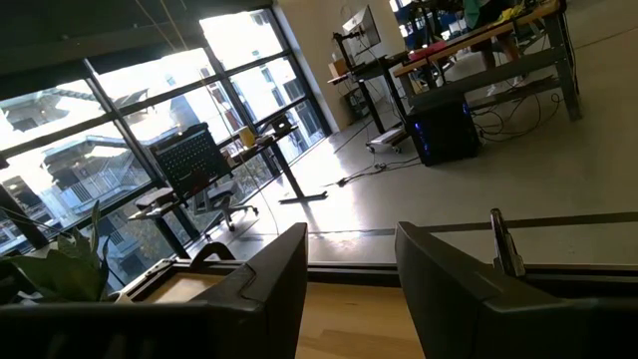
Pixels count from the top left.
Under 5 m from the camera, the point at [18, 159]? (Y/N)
Y
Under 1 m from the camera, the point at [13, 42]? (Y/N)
N
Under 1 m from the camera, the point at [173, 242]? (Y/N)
N
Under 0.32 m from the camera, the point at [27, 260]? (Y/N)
N
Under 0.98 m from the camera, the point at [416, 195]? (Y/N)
N
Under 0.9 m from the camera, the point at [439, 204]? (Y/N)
N
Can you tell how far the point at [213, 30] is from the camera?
4.0 m
